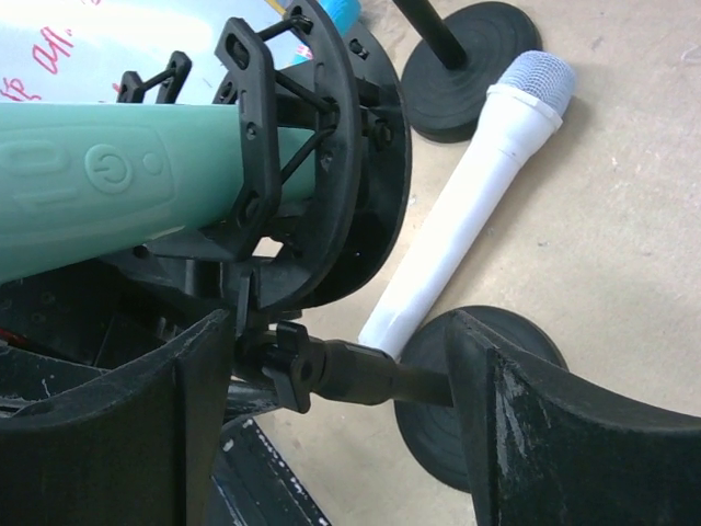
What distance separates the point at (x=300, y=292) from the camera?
14.1 cm.
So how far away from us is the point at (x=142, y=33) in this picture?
46.2 cm.
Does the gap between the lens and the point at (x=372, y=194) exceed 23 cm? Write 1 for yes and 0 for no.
0
